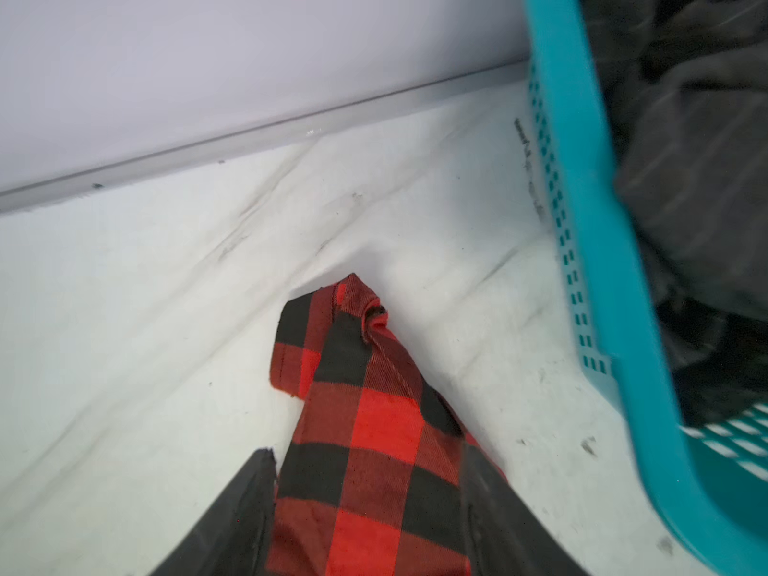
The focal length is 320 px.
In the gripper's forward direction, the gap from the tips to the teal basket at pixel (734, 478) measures 0.007 m.
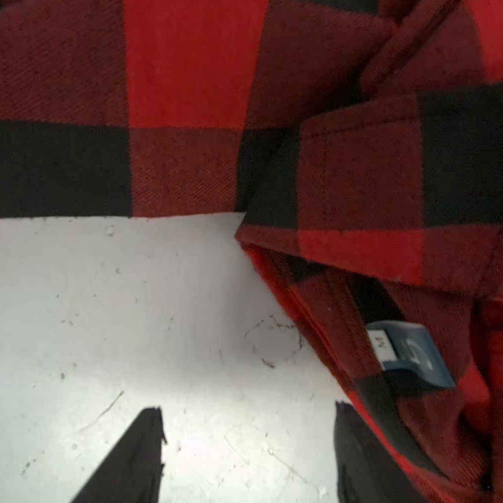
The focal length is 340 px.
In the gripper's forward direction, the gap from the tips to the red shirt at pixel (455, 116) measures 0.031 m.
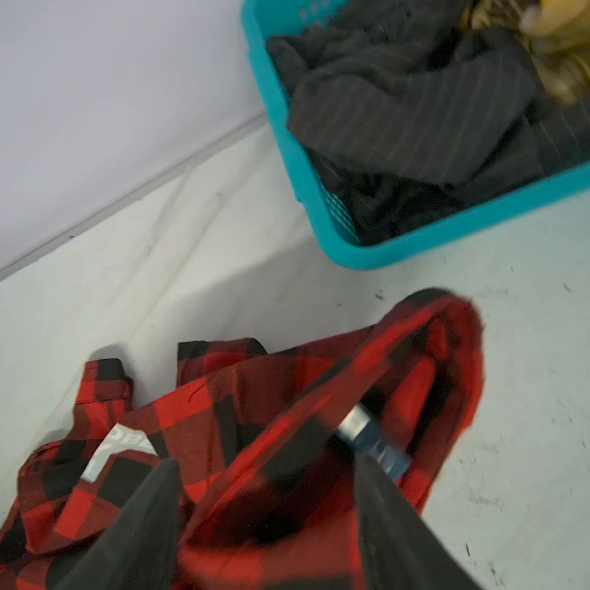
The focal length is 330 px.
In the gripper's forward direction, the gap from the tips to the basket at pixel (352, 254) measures 0.132 m.
